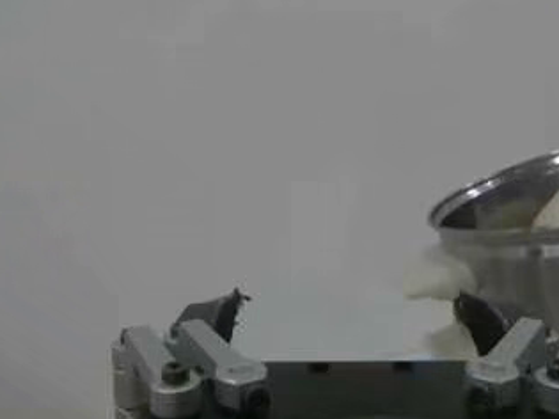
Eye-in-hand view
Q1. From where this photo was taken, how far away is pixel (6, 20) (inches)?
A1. About 26.4 inches.

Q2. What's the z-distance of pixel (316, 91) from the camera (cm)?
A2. Depth: 69.3 centimetres.

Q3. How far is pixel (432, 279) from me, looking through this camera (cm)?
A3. Roughly 36.8 centimetres from the viewpoint.

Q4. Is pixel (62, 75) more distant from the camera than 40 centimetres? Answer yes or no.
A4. yes

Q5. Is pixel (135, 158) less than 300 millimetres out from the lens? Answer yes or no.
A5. no

